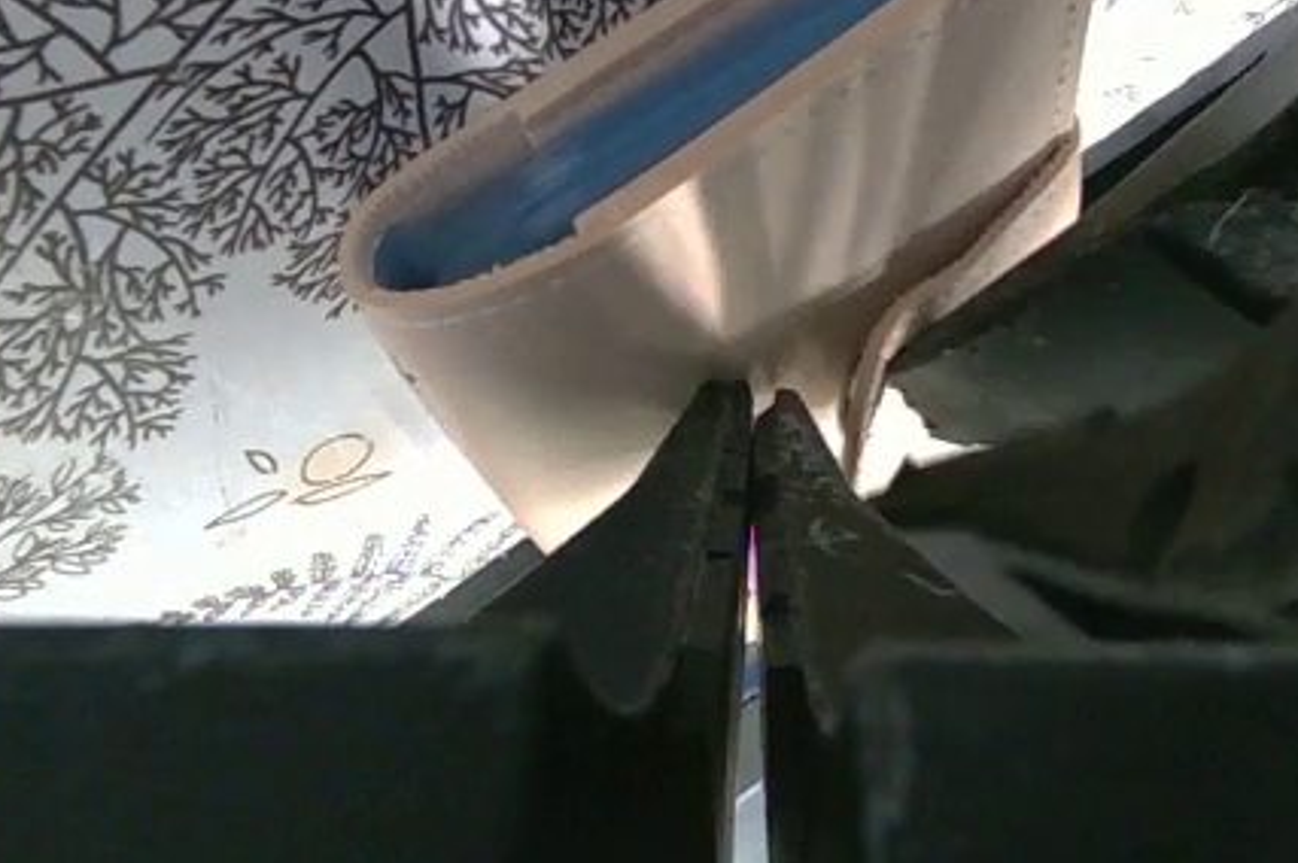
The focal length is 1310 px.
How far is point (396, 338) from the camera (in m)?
0.109
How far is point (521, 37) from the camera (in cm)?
11.1
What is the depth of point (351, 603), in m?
0.152
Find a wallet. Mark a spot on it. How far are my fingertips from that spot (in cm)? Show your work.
Where the fingertips would meet: at (747, 413), depth ~ 14.9 cm
Wallet: at (782, 171), depth ~ 12.1 cm
Ahead = object depth - fingertip depth = 12.1 - 14.9 = -2.8 cm
Right of the fingertips ~ 0.4 cm
Down from the fingertips ~ -2.6 cm
Total distance = sqrt(ahead**2 + right**2 + down**2) = sqrt((-2.8)**2 + 0.4**2 + (-2.6)**2) = 3.8 cm
